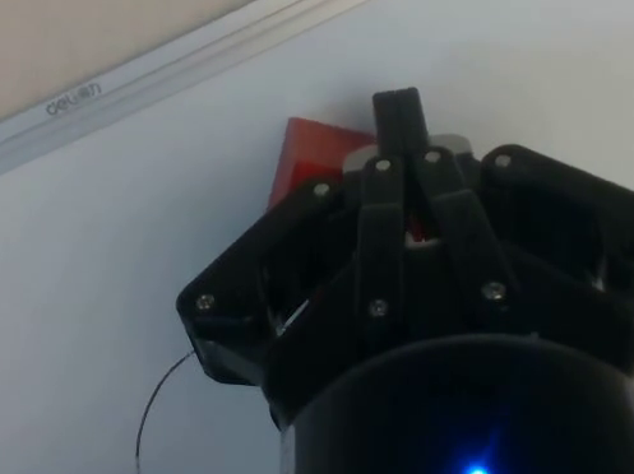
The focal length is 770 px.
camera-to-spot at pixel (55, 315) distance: 32.0 centimetres
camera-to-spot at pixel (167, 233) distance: 30.6 centimetres
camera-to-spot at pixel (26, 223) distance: 30.1 centimetres
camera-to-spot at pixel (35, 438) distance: 35.0 centimetres
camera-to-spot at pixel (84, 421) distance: 34.7 centimetres
